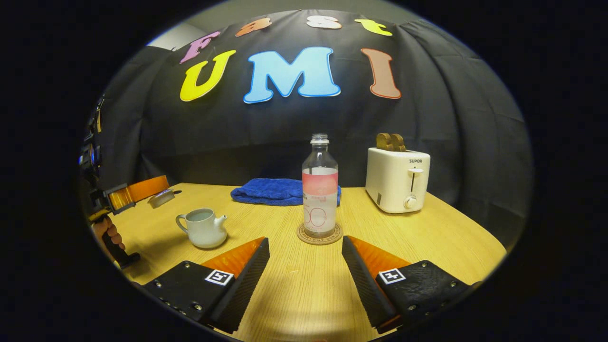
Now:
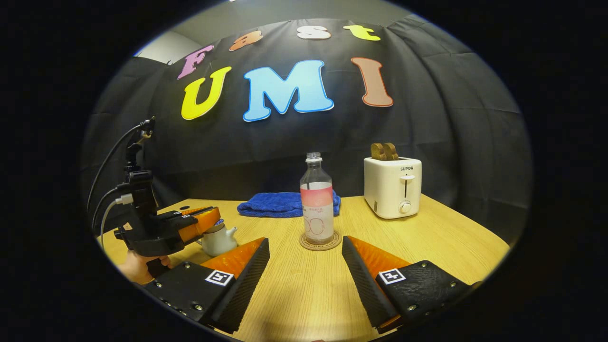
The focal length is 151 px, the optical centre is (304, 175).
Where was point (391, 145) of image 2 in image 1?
[398, 136]
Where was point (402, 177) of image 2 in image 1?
[410, 170]
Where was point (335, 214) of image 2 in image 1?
[337, 205]
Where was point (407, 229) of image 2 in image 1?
[411, 226]
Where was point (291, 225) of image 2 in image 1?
[288, 215]
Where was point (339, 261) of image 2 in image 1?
[339, 257]
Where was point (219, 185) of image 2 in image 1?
[213, 169]
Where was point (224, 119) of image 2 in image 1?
[223, 101]
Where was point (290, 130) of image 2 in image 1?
[292, 114]
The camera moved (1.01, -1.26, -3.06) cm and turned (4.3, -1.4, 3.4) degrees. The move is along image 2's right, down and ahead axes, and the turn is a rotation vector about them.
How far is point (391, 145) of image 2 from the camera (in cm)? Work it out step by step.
Match in image 1: (398, 136)
Lens distortion: too large to triangulate
Estimated depth: about 37.2 cm
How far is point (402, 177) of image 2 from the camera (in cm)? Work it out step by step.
Match in image 1: (410, 170)
Lens distortion: too large to triangulate
Estimated depth: about 28.8 cm
